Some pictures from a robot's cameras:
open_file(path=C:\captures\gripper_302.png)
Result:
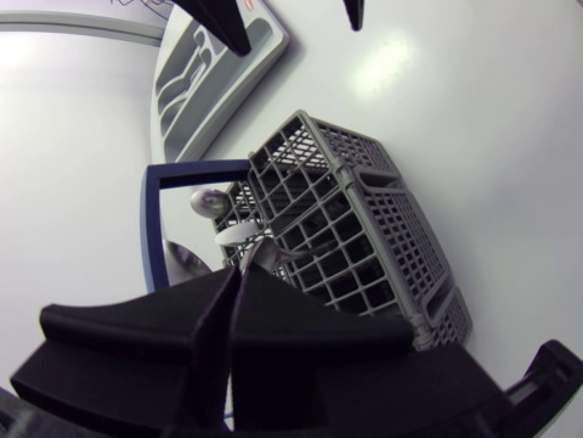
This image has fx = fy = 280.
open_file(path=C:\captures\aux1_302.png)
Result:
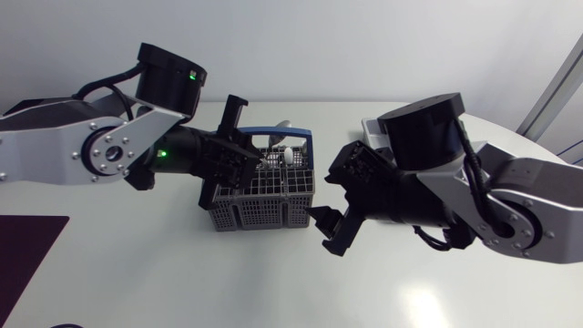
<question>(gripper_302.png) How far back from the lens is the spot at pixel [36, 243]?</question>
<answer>about 439 millimetres</answer>
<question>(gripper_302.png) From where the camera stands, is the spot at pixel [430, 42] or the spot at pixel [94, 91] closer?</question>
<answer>the spot at pixel [430, 42]</answer>
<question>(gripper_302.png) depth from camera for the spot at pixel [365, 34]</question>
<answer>about 253 millimetres</answer>
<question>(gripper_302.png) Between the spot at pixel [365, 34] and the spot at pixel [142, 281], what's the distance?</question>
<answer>about 677 millimetres</answer>
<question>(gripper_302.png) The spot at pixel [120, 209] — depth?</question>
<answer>about 637 millimetres</answer>
